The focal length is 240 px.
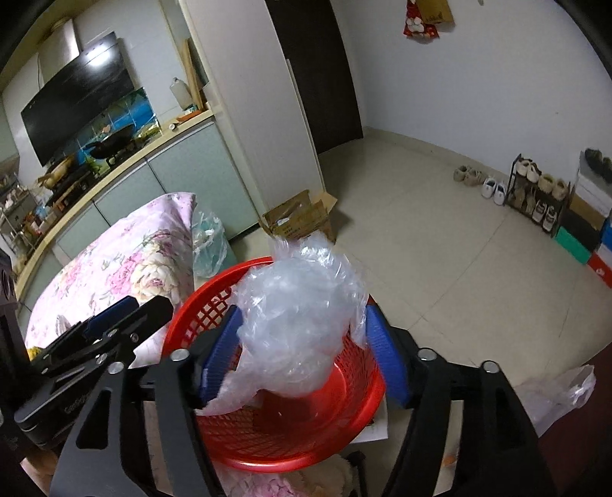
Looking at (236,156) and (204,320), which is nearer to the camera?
(204,320)

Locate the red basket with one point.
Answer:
[268,440]

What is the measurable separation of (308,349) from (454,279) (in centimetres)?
98.0

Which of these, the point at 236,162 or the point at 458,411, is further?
the point at 236,162

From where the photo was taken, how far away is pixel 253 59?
65.1cm

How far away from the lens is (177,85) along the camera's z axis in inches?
41.46

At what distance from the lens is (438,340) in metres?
0.711

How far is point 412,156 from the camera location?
1613 millimetres

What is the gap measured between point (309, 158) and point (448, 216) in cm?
79.7

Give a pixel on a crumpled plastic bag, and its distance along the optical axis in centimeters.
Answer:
(298,314), 11.0 centimeters

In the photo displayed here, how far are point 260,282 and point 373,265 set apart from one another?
963 millimetres

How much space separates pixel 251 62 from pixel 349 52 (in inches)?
58.12

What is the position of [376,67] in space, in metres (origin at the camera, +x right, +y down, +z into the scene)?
(0.598, -1.505, 1.424)

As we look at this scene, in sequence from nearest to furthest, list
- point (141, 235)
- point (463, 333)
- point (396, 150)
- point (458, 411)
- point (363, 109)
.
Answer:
point (141, 235) → point (458, 411) → point (463, 333) → point (396, 150) → point (363, 109)

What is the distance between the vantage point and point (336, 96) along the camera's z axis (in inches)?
69.19

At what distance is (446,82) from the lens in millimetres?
1048

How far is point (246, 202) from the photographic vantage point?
1.282 m

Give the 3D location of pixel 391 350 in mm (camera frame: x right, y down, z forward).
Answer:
(33, 38, 80)

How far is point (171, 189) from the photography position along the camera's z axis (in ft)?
3.305
